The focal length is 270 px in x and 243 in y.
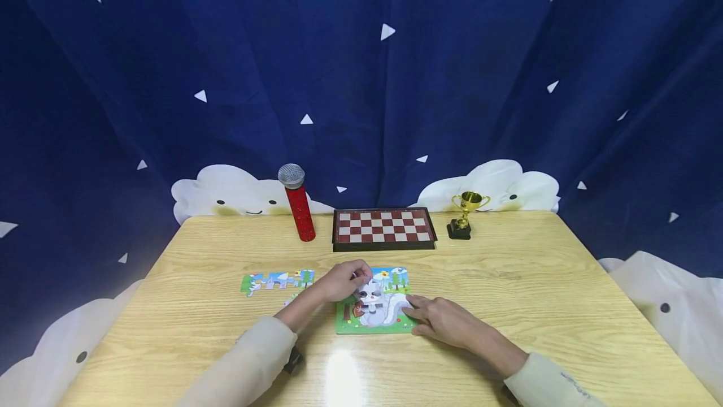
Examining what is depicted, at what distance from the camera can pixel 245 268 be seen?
596mm

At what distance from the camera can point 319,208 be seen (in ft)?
2.437

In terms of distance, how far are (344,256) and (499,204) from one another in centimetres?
42.6

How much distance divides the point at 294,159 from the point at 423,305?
402 mm

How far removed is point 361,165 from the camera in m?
0.589

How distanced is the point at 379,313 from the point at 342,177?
0.325m

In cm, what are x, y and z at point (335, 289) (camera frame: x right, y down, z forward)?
(-3.6, 15.3, 43.1)

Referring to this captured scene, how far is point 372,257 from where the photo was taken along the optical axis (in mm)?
605

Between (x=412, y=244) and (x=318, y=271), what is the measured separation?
0.725ft

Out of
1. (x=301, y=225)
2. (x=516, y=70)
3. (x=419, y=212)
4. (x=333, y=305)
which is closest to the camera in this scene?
(x=516, y=70)

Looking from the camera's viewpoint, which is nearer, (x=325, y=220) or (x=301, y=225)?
(x=301, y=225)

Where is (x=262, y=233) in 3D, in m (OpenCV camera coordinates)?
(-0.241, 0.085, 0.682)

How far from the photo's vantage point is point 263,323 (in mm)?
368

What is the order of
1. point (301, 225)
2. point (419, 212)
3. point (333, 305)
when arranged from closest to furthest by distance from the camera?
point (333, 305) < point (301, 225) < point (419, 212)

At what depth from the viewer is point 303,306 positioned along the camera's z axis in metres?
0.401

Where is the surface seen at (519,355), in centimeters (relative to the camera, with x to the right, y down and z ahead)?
(21.2, 22.3, 35.5)

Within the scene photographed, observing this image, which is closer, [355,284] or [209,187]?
[355,284]

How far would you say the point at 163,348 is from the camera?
0.465m

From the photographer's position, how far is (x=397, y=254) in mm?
613

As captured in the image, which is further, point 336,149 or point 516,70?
point 336,149

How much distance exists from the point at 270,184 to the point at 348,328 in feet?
1.249

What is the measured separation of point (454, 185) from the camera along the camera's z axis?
2.085 ft

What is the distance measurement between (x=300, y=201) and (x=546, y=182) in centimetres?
57.7
